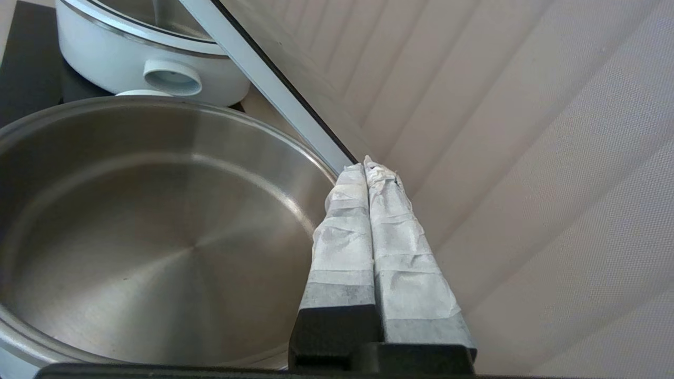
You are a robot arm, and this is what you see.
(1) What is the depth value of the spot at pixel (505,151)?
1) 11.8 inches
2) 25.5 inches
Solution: 1
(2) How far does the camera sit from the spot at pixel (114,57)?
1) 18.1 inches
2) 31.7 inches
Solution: 1
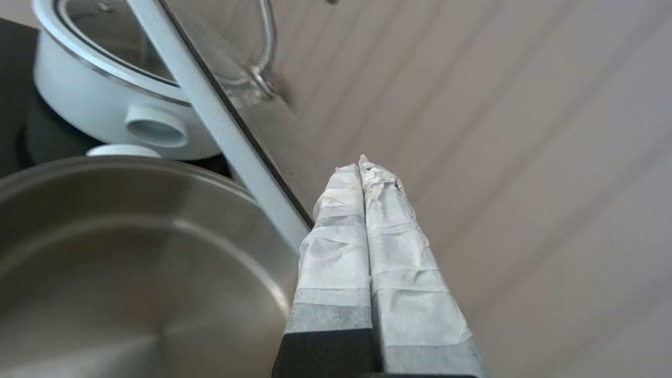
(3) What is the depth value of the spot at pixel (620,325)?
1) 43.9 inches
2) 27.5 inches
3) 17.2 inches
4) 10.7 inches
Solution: 4
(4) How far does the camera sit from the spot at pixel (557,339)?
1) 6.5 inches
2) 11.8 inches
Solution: 2
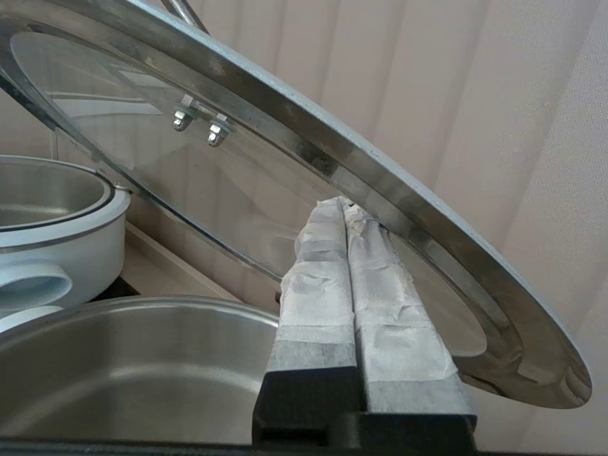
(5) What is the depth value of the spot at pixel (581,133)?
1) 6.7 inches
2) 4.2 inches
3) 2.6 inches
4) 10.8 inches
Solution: 4
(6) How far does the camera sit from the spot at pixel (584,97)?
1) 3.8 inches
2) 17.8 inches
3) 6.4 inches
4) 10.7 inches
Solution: 4
